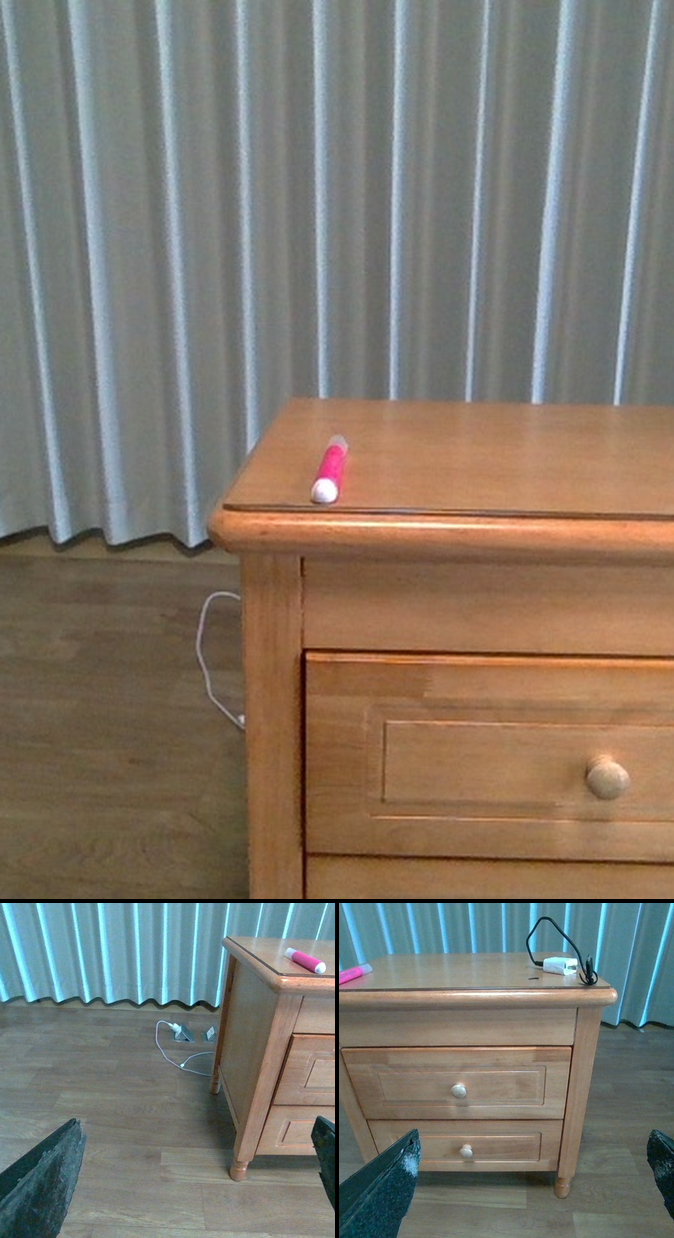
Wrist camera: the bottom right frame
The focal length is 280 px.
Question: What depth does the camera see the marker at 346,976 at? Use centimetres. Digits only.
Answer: 44.6

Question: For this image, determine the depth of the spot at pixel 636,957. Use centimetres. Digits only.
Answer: 142.9

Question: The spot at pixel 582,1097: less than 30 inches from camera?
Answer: yes

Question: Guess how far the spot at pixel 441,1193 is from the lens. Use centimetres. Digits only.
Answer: 66.8

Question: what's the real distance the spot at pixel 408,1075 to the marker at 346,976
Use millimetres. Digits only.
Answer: 187

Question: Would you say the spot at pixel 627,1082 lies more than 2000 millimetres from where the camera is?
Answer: no

